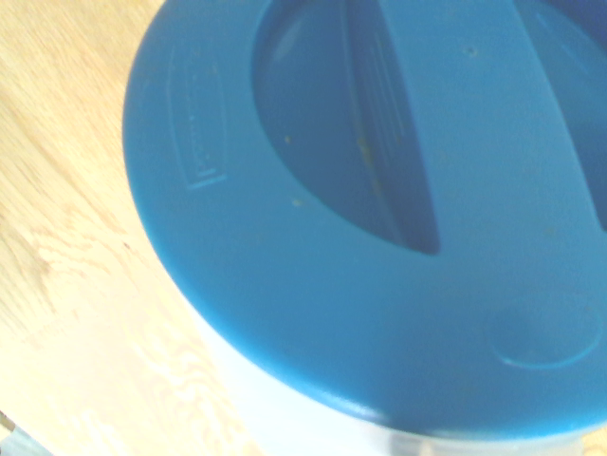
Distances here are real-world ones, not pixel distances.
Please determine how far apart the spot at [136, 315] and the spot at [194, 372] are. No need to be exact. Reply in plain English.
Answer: From the spot at [136, 315] to the spot at [194, 372] it is 0.06 m.
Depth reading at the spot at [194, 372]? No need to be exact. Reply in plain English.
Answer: The picture puts the spot at [194, 372] at a depth of 0.41 m.
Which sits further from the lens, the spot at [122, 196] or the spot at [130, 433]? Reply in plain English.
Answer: In this photo, of the spot at [130, 433] and the spot at [122, 196], the more distant one is the spot at [130, 433].
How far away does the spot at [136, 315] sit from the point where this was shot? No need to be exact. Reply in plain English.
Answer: The distance between the camera and the spot at [136, 315] comes out to 0.38 m.
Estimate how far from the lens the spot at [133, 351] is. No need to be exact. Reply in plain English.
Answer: Looking through the camera, the spot at [133, 351] is about 0.39 m away.
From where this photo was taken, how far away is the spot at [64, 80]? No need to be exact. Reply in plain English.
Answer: Along the camera's viewing axis, the spot at [64, 80] is 0.31 m out.
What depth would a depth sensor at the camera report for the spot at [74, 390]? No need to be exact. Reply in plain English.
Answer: The range from the camera to the spot at [74, 390] is 0.40 m.
